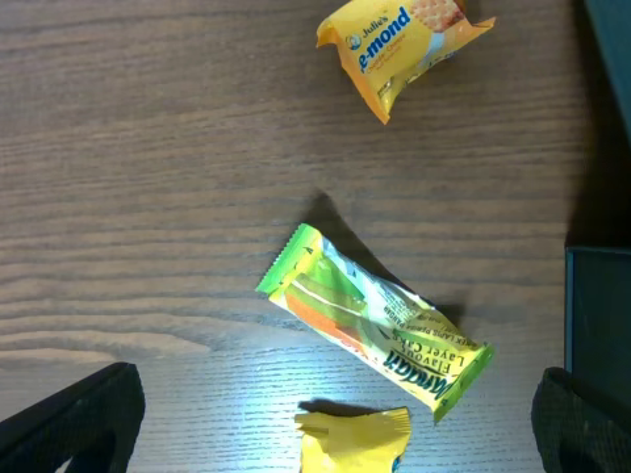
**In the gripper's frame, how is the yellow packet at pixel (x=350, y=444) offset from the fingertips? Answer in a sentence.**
Go 0.9 centimeters to the right, 12.7 centimeters down and 8.4 centimeters forward.

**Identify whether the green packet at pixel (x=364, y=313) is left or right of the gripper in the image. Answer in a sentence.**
With respect to the fingers, the green packet at pixel (x=364, y=313) is located on the right.

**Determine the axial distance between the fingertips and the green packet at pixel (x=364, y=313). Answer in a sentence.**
Along the gripper's pointing direction, the green packet at pixel (x=364, y=313) lies ahead of the fingertips by 11.2 centimeters.

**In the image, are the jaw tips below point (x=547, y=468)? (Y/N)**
N.

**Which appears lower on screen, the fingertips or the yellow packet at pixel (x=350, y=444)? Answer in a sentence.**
The yellow packet at pixel (x=350, y=444) is lower in the shot.

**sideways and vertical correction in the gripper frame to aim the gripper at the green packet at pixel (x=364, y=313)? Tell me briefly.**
It's 1.6 centimeters to the right and 6.1 centimeters down.

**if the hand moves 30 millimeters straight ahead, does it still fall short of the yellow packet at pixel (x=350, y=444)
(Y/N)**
Y.

